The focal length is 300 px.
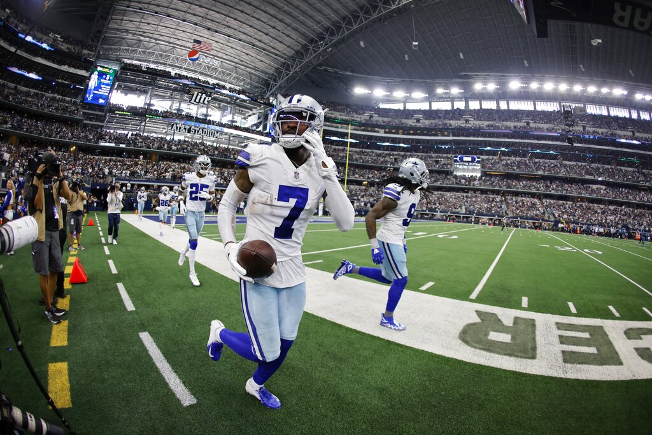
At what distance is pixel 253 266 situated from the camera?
2217 mm

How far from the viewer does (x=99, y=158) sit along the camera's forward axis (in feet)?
124

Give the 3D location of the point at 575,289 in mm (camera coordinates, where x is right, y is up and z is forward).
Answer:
(6681, -1924, 8078)

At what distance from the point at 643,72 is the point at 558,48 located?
16.7m

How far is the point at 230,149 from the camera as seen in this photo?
162ft

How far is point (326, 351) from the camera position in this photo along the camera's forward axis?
12.1ft

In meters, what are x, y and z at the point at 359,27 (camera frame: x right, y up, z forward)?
(3.57, 20.34, 32.28)

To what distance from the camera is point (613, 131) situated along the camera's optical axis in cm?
5716

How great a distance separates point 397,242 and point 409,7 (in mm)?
35390

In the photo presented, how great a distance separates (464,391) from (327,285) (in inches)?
156

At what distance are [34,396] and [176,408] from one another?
124 centimetres

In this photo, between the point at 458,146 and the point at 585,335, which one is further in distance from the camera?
the point at 458,146

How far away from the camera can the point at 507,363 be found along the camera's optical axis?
12.1 ft

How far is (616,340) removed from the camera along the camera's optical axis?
15.2ft

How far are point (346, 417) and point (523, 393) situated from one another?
1915 mm

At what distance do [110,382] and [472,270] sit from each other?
9703mm

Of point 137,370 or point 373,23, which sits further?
point 373,23

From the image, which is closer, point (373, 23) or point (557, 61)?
point (373, 23)

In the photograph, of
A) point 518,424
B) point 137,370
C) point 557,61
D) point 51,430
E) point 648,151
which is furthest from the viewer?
point 648,151

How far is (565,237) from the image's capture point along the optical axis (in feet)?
98.1

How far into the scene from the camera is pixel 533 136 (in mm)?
59156

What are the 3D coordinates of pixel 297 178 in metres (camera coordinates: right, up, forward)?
(-0.24, 0.33, 2.53)

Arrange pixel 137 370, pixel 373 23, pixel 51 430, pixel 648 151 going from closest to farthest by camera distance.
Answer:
pixel 51 430
pixel 137 370
pixel 373 23
pixel 648 151
